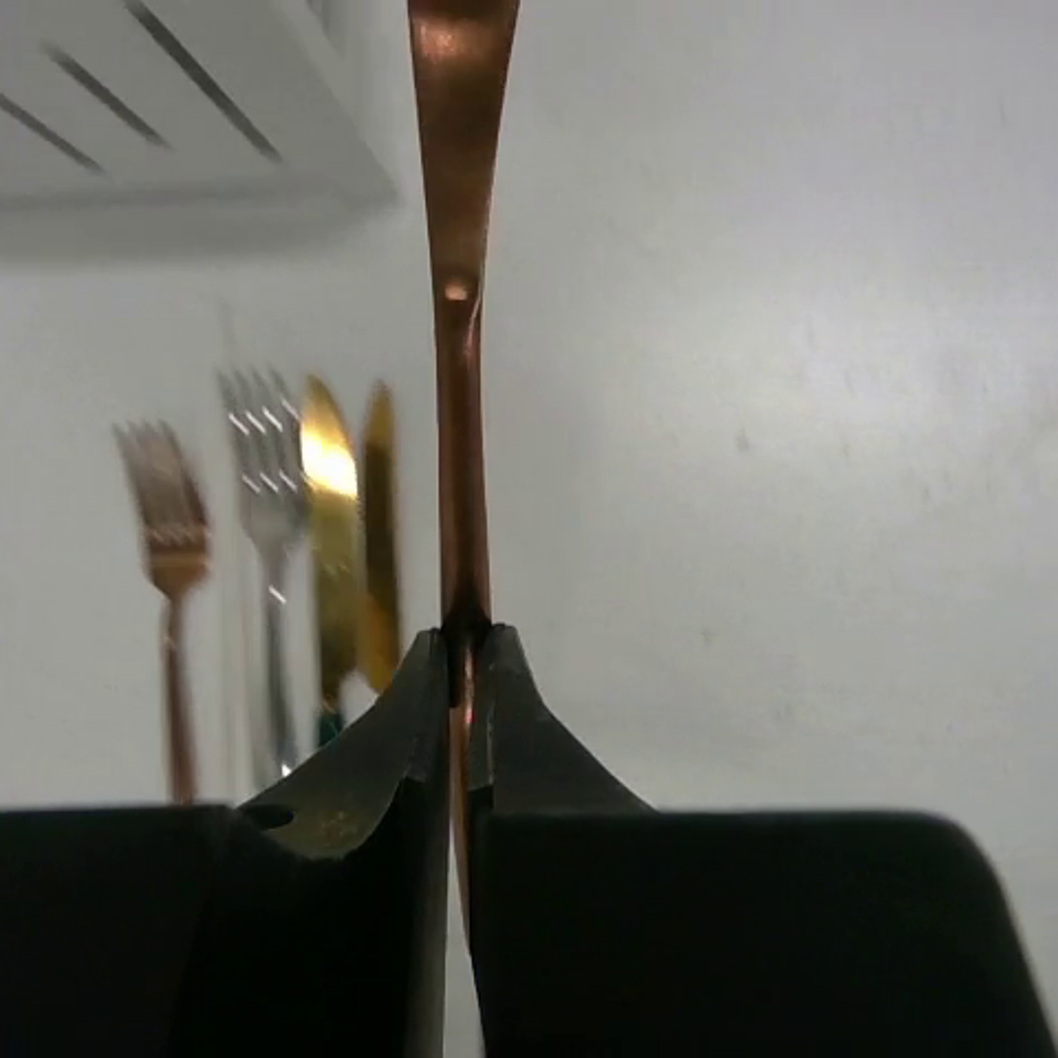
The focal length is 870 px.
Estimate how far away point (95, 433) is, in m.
0.319
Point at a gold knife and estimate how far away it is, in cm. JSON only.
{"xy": [329, 463], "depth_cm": 30.4}
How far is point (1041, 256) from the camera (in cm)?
26.7
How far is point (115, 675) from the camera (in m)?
0.318
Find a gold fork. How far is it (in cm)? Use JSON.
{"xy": [162, 483], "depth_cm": 31.4}
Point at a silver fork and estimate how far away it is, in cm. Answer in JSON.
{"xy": [265, 424], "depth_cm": 30.8}
